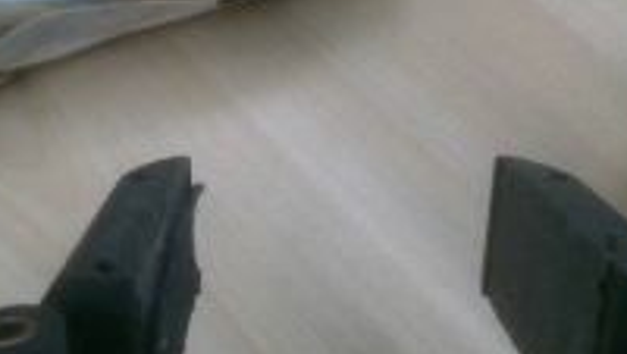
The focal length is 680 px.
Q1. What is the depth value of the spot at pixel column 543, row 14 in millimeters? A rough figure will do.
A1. 186 mm.

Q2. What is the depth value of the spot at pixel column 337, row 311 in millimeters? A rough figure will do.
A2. 150 mm.

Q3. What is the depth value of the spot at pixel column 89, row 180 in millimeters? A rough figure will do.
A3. 162 mm.

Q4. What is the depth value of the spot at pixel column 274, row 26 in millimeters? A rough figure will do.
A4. 182 mm.

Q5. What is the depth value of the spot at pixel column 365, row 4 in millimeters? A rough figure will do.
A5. 186 mm.

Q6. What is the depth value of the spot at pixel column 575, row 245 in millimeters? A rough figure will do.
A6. 81 mm.

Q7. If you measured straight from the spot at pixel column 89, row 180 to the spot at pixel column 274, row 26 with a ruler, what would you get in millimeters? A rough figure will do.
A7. 63 mm.

